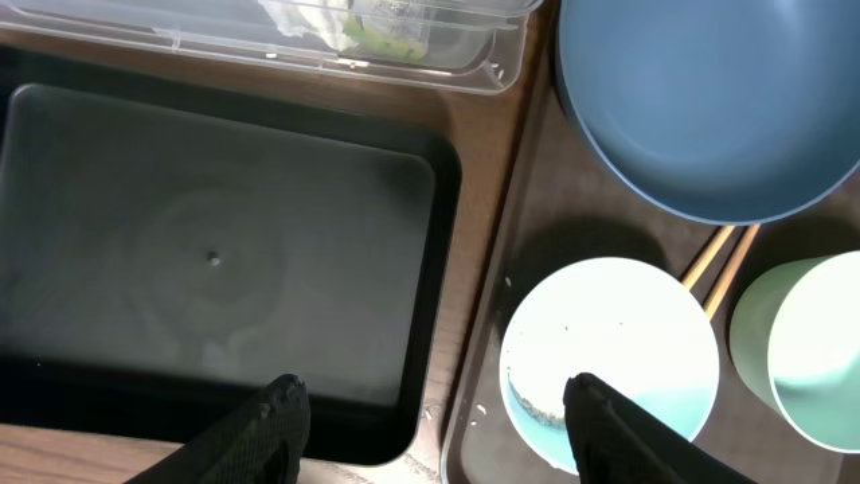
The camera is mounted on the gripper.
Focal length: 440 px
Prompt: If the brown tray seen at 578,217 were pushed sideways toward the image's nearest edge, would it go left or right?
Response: Right.

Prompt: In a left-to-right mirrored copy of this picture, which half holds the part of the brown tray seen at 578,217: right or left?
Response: Left.

